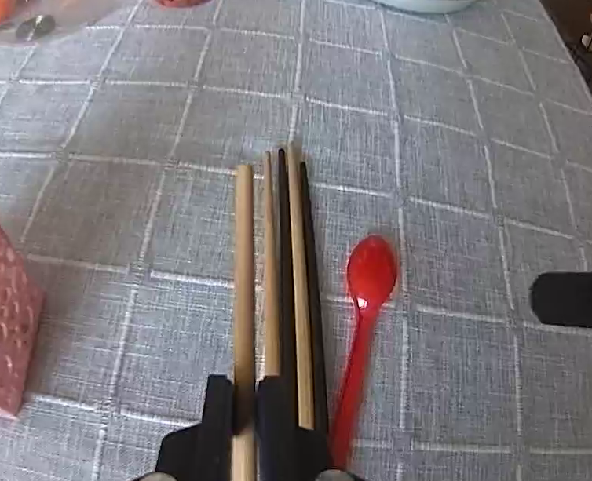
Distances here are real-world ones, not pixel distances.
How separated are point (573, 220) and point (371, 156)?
0.157m

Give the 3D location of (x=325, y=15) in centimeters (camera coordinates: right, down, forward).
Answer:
(2.9, -19.4, 38.5)

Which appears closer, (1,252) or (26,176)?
(1,252)

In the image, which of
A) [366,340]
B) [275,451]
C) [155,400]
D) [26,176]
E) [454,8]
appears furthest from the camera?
[454,8]

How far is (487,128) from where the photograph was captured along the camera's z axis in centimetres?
34.1

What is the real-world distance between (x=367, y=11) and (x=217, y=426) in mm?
403

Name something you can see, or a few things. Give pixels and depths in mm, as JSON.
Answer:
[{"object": "red spoon", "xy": [367, 310], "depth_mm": 241}, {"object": "single wooden chopstick", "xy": [243, 276], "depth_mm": 144}]

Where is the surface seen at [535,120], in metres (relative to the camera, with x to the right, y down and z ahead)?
(0.201, -0.101, 0.358)

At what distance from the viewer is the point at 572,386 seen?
0.242 m

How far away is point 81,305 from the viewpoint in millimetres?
225

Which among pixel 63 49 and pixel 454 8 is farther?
pixel 454 8

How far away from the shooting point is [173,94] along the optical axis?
0.309 meters

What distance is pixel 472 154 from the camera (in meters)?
0.323

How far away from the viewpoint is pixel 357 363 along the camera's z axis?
231mm

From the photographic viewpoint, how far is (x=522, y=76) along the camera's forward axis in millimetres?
388

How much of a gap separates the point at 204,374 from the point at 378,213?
137 millimetres

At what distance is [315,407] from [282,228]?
9.8 cm

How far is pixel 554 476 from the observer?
0.698ft
